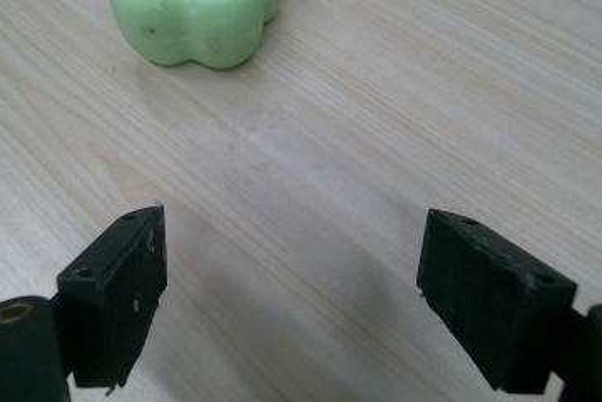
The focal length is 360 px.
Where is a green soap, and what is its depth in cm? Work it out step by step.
Location: (206, 30)
Endpoints: (122, 34), (261, 34)
Size in pixels = 261 - 122 = 139 px
Physical size ≈ 4.8 cm
Depth = focal length · physical size / size in pixels = 360 · 4.8 / 139 = 12.4 cm
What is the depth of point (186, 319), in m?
0.115
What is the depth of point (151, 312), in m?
0.084
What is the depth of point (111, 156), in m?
0.133
